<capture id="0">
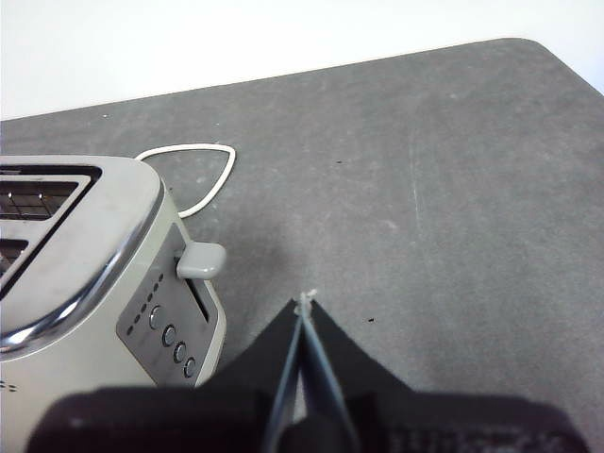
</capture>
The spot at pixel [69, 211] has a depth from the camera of 25 cm.
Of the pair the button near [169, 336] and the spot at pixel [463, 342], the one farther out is the spot at pixel [463, 342].
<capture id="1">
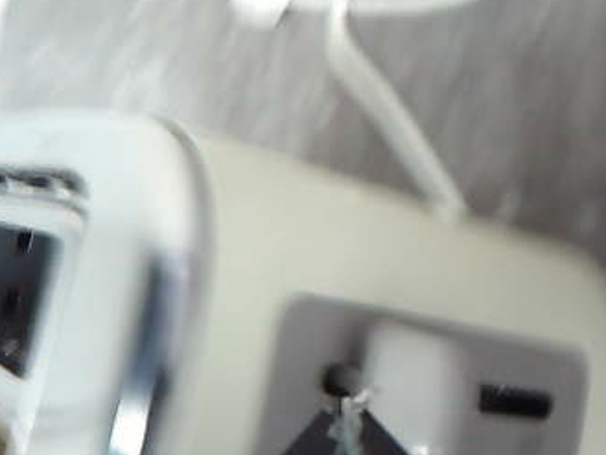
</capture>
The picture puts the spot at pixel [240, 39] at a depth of 56 cm.
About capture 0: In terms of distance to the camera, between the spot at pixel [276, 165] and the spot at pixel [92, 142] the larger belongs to the spot at pixel [92, 142].
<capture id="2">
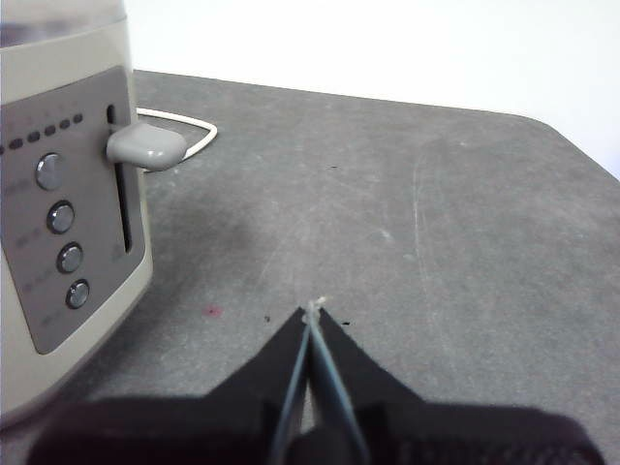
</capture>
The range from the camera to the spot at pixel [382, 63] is 70 cm.
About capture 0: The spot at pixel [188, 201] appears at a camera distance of 54 cm.
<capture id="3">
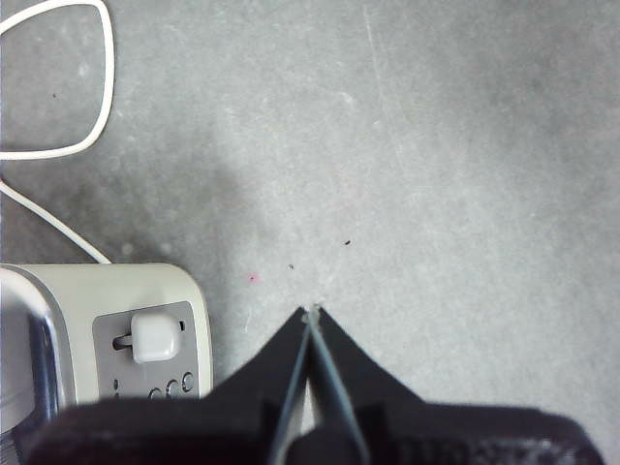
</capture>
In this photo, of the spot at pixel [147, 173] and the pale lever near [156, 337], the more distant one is the spot at pixel [147, 173].
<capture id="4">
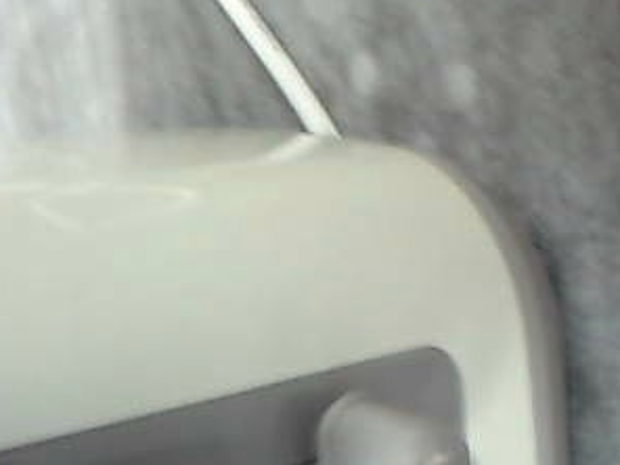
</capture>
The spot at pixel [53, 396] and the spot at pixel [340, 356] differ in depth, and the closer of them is the spot at pixel [53, 396].
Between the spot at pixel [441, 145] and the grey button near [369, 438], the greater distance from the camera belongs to the spot at pixel [441, 145].
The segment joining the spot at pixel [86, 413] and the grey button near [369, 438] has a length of 4 cm.
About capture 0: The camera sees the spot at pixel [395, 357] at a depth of 35 cm.
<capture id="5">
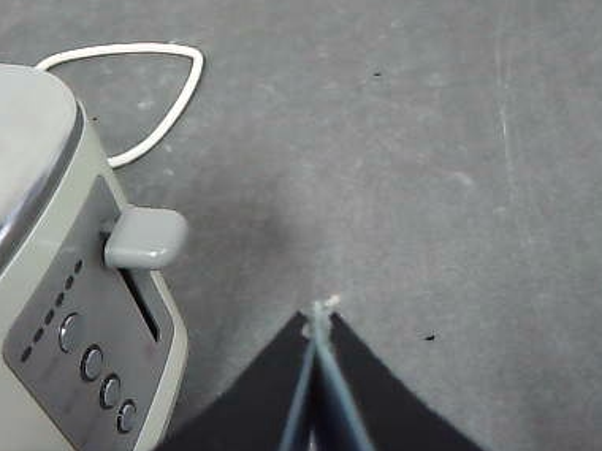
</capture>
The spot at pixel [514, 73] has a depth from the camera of 52 cm.
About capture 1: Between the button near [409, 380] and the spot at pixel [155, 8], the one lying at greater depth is the spot at pixel [155, 8].
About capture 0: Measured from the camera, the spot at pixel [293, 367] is 10 cm away.
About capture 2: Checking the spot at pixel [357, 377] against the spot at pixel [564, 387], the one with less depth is the spot at pixel [357, 377].
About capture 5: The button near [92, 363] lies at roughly 28 cm from the camera.
